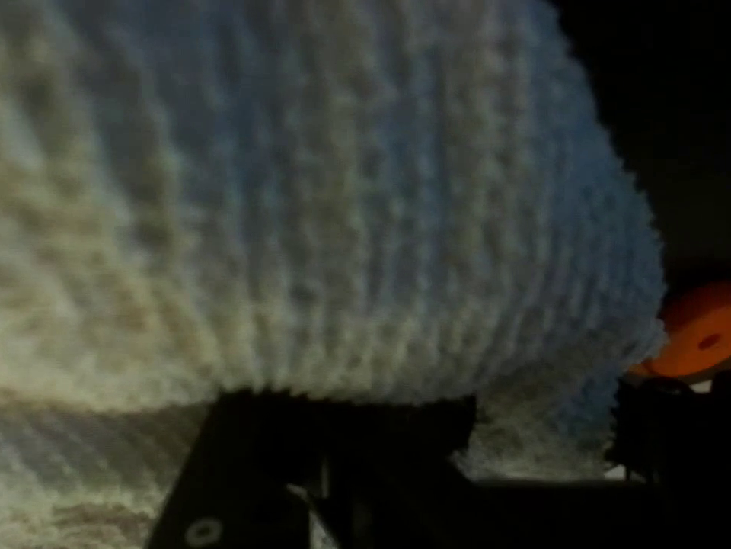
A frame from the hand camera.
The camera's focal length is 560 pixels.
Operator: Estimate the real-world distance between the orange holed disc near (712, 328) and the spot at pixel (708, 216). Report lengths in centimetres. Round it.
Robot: 5 centimeters
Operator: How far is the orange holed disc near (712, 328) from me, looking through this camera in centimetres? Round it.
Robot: 17 centimeters
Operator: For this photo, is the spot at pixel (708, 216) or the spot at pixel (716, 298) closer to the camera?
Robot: The spot at pixel (708, 216)
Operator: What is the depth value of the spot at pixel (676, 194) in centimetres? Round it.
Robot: 13 centimeters
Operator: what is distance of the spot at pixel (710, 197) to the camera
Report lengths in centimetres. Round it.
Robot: 14 centimeters
